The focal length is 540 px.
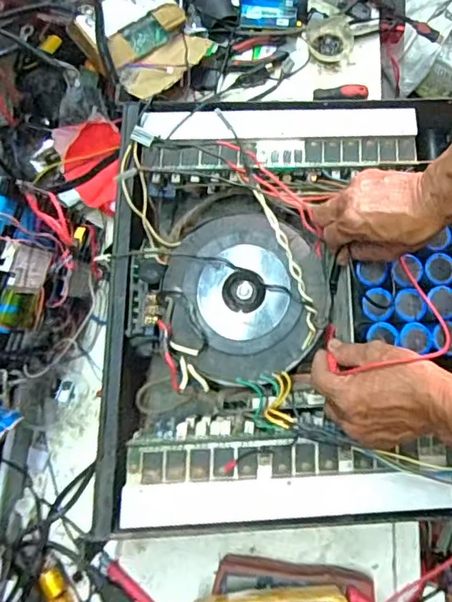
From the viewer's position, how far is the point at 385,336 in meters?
0.568

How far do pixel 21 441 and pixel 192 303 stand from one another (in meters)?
0.238

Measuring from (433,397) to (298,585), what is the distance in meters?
0.270

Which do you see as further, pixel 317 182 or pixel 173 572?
pixel 173 572

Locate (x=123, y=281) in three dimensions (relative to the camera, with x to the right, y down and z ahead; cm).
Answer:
(-10.1, -2.9, 59.4)

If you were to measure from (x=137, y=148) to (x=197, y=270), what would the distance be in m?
0.147

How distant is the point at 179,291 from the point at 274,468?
19.7 centimetres

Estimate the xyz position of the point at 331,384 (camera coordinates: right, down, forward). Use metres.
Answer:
(0.102, 0.071, 0.525)

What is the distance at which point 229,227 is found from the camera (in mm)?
594

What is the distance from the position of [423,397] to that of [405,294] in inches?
4.73

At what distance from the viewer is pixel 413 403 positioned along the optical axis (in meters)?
0.490

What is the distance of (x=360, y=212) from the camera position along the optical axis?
489 millimetres

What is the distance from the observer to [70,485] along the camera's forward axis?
0.726 metres

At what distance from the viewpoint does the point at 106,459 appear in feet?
1.951

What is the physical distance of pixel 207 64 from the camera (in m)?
0.710

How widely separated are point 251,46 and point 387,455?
21.16 inches

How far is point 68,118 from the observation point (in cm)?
68.9

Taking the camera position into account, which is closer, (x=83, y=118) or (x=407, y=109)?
(x=407, y=109)

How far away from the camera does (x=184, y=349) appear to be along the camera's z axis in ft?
1.922

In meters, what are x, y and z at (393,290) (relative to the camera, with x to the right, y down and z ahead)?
(0.180, -0.014, 0.567)
